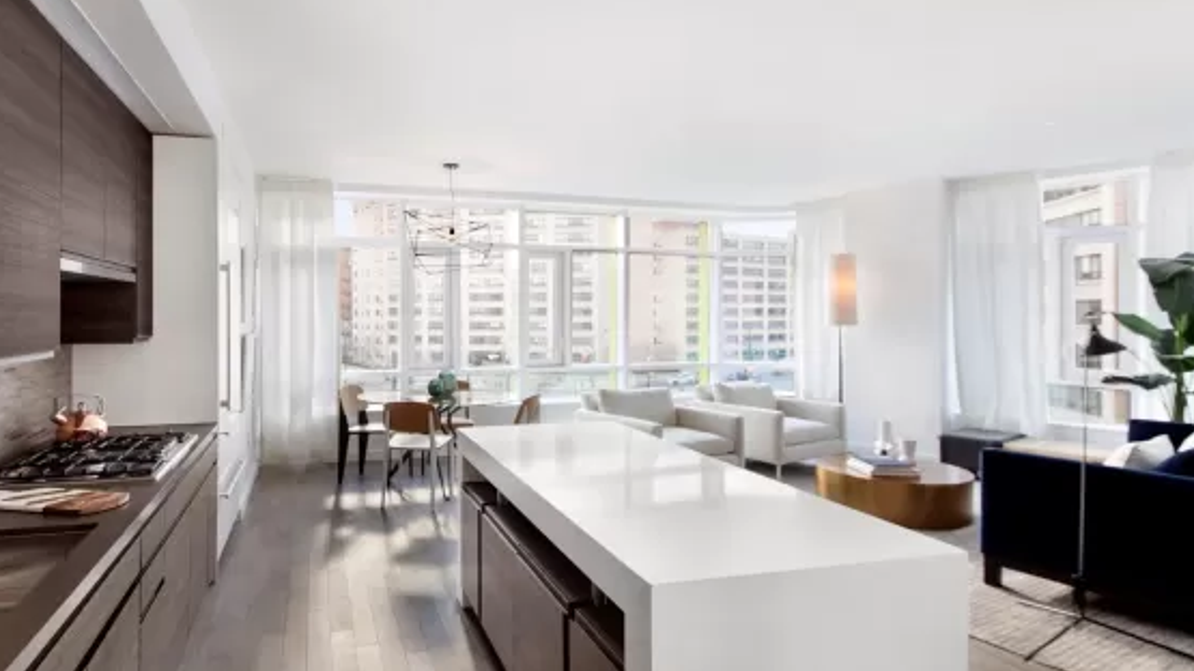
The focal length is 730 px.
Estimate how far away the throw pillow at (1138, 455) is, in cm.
351.2
